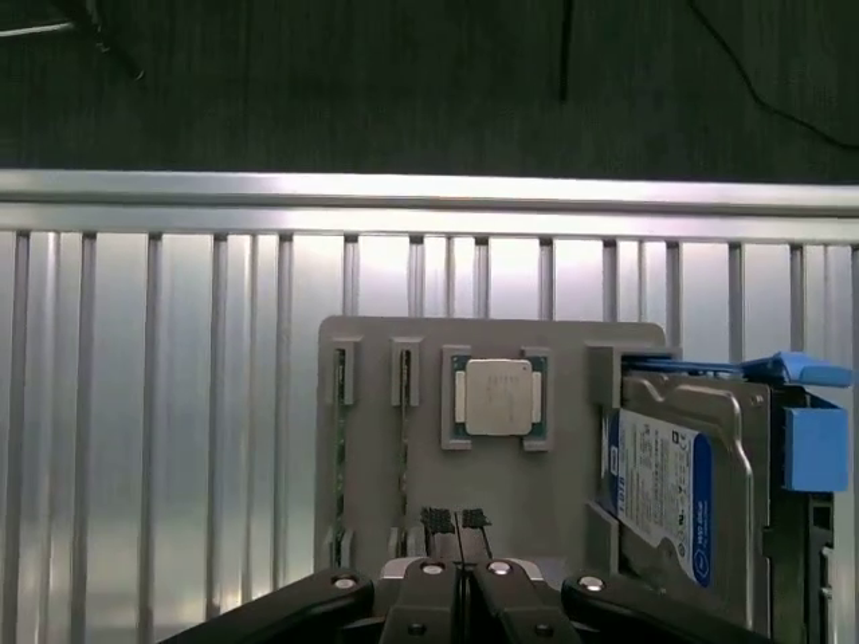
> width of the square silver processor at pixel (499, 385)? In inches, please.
1.5
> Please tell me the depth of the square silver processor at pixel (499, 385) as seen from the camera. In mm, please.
301
